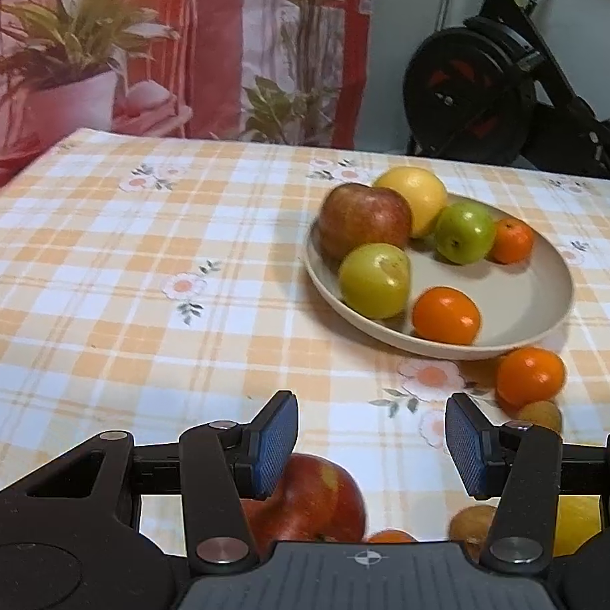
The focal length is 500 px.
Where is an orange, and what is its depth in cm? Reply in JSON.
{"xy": [447, 316], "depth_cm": 28.9}
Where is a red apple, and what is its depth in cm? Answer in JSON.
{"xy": [358, 214], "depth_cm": 32.5}
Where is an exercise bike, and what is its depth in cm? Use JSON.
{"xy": [470, 81], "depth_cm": 138.5}
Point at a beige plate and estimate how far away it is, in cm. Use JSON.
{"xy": [525, 301], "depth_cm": 35.7}
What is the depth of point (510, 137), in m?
1.40
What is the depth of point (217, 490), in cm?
7.7
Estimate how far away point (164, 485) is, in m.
0.09
